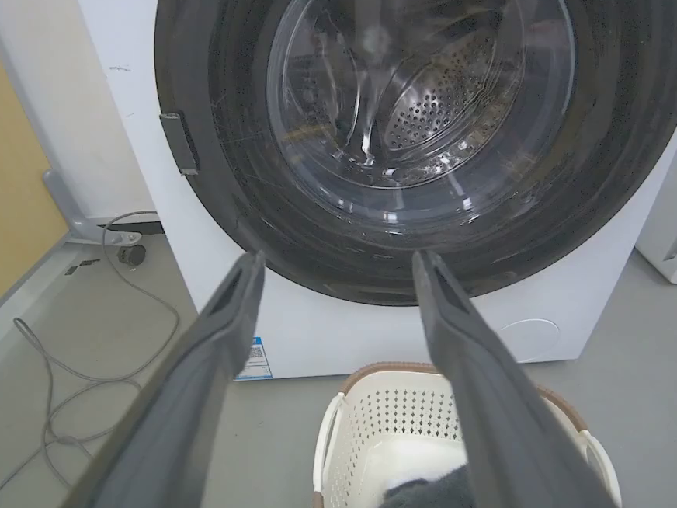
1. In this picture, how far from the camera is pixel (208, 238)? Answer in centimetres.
Looks like 47.8 cm.
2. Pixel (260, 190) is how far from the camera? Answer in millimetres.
Somewhere near 413 mm.
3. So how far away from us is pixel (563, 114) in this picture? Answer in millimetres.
383 mm from the camera.
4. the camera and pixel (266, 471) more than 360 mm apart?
Yep
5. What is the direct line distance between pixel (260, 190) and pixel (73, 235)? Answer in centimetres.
Somewhere around 88.0 cm.
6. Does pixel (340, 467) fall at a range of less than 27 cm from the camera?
Nope
